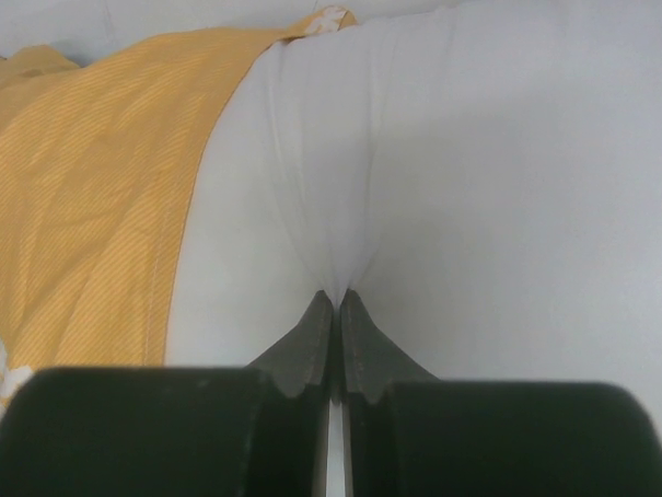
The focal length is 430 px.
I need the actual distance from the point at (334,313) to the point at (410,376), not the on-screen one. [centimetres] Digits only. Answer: 4.3
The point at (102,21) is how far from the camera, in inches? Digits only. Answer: 17.7
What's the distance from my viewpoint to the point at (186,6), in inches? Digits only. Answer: 16.9
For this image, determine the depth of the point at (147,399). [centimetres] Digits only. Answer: 3.1
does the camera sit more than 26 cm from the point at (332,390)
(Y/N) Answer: N
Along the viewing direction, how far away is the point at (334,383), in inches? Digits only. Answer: 4.1
